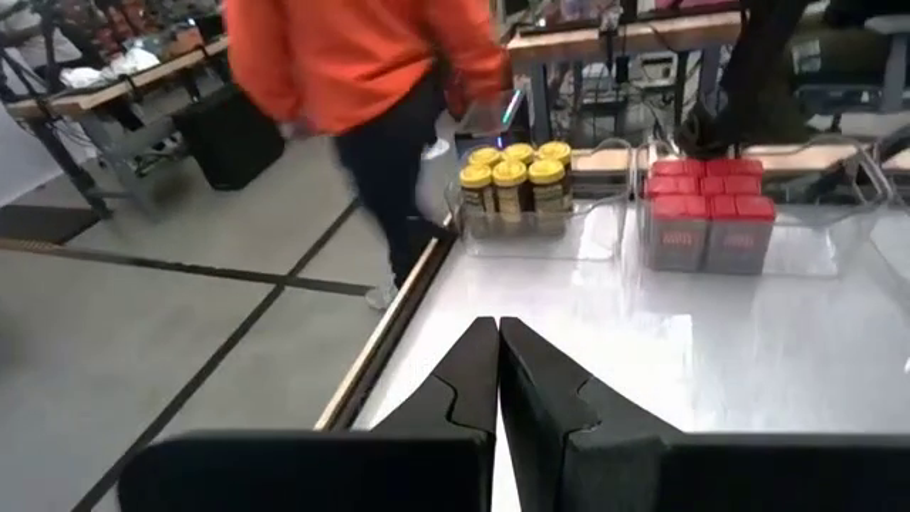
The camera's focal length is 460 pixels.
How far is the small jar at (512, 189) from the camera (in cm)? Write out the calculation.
True size ≈ 10.3 cm
Edges: (509, 160), (518, 231)
Apparent size = √((518 − 509)² + (231 − 160)²) = 72 px
Distance = focal length × true size ÷ apparent size = 460 × 10.3 ÷ 72 = 65.8 cm
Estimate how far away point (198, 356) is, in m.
1.93
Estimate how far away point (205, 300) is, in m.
2.24
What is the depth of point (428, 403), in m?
0.07
